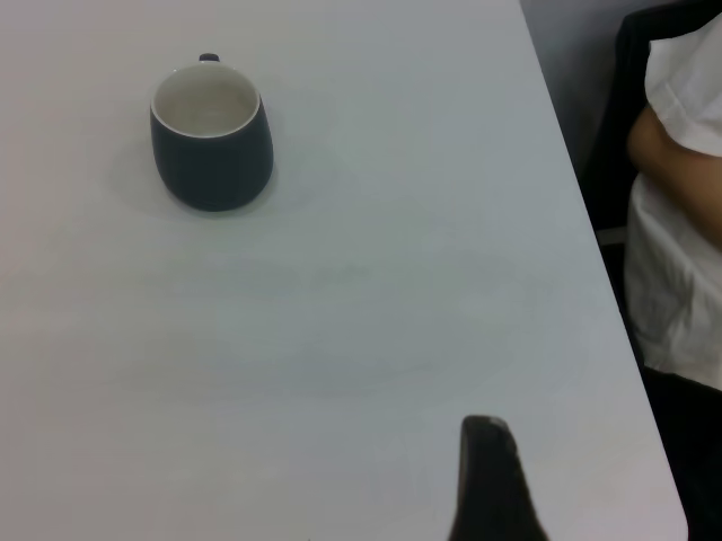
From the camera's viewpoint, the closer of the white shirt @ (677, 203) and pixel (124, 302) is pixel (124, 302).
Looking through the camera, pixel (593, 59) is about 886 millimetres away.
Of pixel (40, 366) and pixel (516, 510), the shallower in depth is pixel (516, 510).
Straight-line distance, pixel (131, 236) to the white shirt @ (677, 203): 535 millimetres.
The 3D distance between pixel (40, 366) and pixel (302, 131) comes to 295 millimetres.
When pixel (285, 457) and pixel (131, 236) are compared by distance to the camera, the closer is pixel (285, 457).
The actual distance between pixel (124, 302) and pixel (285, 457) is close to 172 millimetres.
